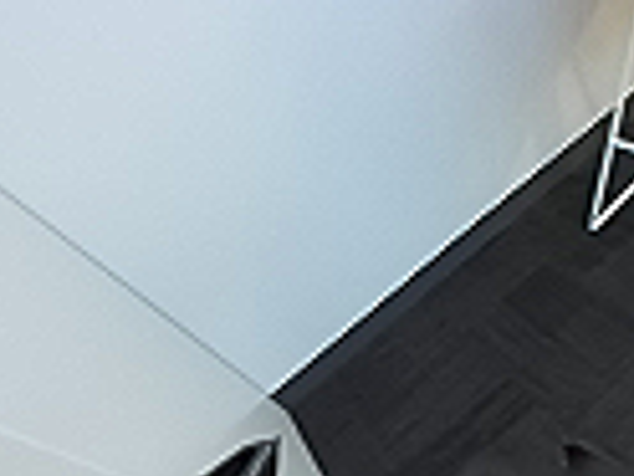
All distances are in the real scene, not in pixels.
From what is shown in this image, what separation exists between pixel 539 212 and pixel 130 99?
1.175 meters

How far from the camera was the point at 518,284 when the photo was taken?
124.3 centimetres

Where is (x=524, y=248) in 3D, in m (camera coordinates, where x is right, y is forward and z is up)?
(0.624, 1.304, -0.031)

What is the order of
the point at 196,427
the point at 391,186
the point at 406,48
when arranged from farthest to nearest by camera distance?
the point at 391,186
the point at 406,48
the point at 196,427

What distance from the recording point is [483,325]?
3.989 feet

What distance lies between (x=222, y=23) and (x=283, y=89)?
0.162 m

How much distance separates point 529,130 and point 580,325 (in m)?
0.556

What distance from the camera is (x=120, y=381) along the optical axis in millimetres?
705

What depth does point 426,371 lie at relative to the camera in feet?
3.956

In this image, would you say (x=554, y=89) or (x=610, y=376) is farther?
(x=554, y=89)

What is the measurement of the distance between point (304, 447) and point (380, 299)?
1.511 ft

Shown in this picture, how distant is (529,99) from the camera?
46.88 inches

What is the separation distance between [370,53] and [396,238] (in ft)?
1.608

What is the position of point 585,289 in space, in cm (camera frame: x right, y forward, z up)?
(72.1, 114.8, -13.7)

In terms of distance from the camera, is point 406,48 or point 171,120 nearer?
point 171,120

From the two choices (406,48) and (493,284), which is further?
(493,284)

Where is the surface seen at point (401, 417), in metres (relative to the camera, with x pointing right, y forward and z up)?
(0.224, 1.158, -0.473)

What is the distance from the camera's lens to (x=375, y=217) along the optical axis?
1151 millimetres

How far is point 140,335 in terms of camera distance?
0.871m

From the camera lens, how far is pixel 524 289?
1225 millimetres

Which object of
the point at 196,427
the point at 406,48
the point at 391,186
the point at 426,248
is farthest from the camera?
the point at 426,248

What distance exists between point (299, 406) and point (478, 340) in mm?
555

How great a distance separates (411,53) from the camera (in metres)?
0.971
